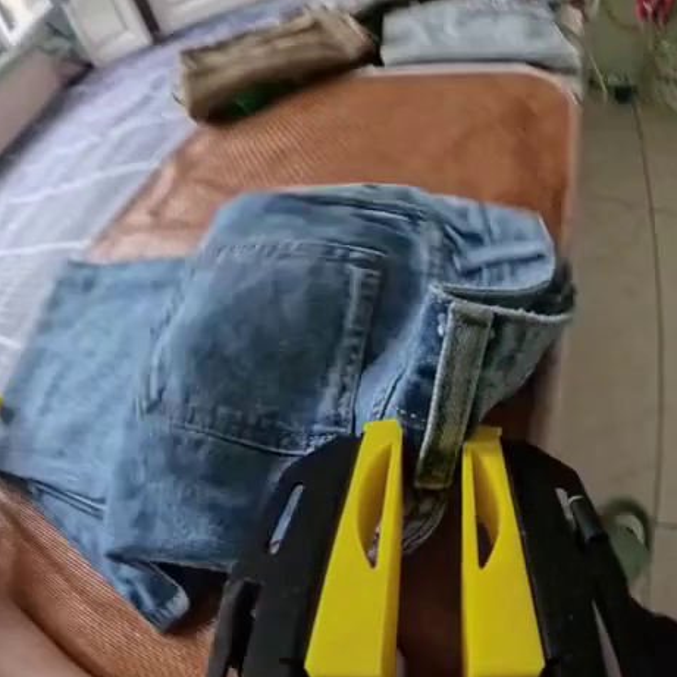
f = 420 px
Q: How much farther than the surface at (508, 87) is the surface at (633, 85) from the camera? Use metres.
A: 0.792
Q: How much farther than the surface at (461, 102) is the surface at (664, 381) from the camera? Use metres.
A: 0.159
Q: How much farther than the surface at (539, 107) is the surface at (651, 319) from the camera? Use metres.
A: 0.300
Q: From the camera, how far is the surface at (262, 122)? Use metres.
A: 0.719
